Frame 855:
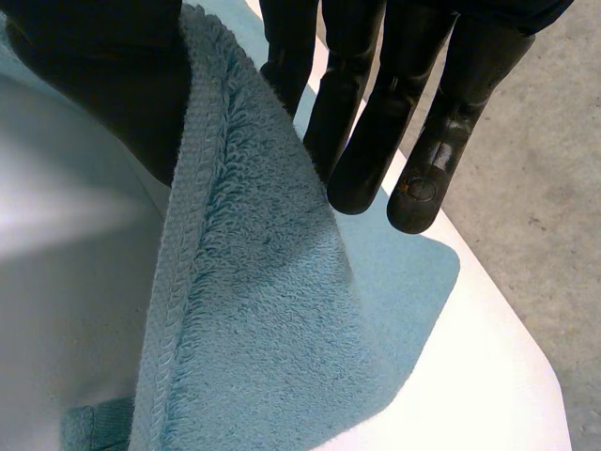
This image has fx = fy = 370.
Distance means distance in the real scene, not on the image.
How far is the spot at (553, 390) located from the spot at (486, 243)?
23.7 cm
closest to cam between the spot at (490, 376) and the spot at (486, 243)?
The spot at (490, 376)
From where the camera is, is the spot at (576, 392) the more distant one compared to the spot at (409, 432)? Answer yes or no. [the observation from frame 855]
Yes
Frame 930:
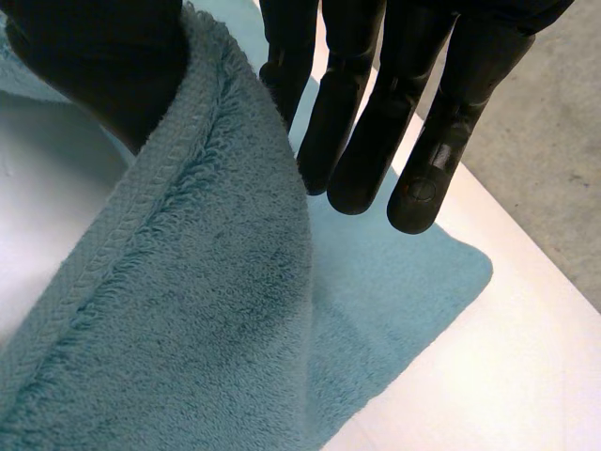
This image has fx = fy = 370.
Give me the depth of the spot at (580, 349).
45.3 cm
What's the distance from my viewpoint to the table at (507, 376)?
31.6 cm
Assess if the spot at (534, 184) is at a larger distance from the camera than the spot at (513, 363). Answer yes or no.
Yes
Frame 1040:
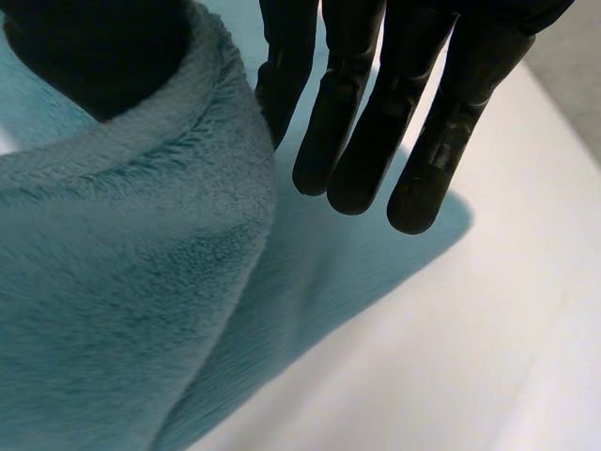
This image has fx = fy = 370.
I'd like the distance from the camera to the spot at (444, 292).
28.5 cm
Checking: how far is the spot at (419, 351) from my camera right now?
25.3 cm
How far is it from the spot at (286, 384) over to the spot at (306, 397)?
1.5 cm
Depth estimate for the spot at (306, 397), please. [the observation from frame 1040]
20.6 cm
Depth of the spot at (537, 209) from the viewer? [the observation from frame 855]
57.7 cm
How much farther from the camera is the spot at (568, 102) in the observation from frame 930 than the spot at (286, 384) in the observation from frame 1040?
33.4 cm
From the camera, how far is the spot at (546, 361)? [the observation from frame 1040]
31.6 cm
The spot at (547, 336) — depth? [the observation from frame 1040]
32.9 cm
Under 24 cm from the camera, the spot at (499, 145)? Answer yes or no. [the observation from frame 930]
No
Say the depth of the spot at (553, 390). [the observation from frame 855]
54.3 cm
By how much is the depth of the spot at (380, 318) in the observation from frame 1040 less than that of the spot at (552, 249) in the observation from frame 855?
33.1 cm
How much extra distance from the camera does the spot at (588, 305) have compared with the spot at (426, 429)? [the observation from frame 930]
35.6 cm
